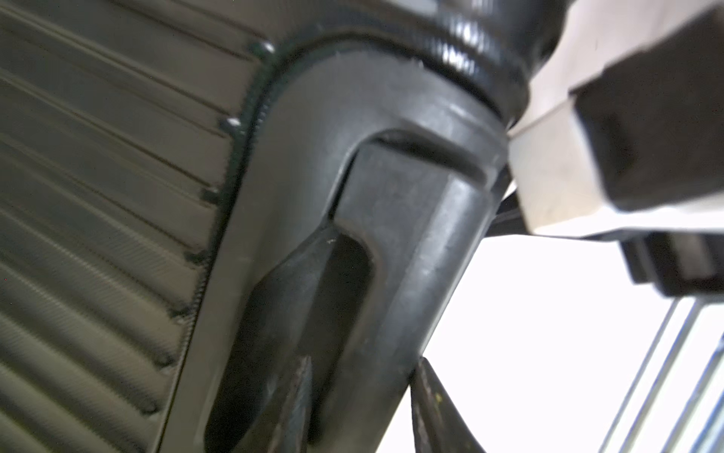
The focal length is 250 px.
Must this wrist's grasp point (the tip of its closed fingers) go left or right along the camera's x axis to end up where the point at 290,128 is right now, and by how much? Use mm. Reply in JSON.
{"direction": "left", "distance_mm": 18}

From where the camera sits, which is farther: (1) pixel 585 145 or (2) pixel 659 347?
(2) pixel 659 347

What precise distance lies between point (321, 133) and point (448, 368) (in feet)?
0.993

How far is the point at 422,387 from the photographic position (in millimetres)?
66

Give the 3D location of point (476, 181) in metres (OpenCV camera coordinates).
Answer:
(0.028, -0.010, 0.061)

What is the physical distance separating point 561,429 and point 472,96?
0.362 meters

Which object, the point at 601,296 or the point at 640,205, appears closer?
the point at 640,205

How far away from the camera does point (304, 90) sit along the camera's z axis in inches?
2.39

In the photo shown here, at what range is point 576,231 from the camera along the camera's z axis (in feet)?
0.226

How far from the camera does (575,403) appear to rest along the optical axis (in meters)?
0.260

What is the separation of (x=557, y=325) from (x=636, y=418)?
11.3 cm

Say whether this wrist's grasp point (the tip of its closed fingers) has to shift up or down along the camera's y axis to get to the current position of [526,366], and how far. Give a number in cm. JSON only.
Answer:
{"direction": "down", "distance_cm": 9.0}

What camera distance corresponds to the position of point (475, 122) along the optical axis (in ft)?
0.186

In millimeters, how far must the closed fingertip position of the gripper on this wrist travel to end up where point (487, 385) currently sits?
258

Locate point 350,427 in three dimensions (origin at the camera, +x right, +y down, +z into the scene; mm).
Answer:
(-3, 51, 68)

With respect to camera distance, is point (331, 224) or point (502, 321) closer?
point (331, 224)

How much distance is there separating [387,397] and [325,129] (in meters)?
0.069

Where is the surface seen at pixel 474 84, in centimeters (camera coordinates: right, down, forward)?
(2.5, -2.9, 5.6)

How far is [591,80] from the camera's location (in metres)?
0.061

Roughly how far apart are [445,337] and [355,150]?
277 mm

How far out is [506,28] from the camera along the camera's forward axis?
0.053 m

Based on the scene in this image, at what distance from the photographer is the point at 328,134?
61mm

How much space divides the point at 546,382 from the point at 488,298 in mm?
100

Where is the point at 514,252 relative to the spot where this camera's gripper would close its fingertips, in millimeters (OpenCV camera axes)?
(159, -24, 164)

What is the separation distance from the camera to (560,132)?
64 mm
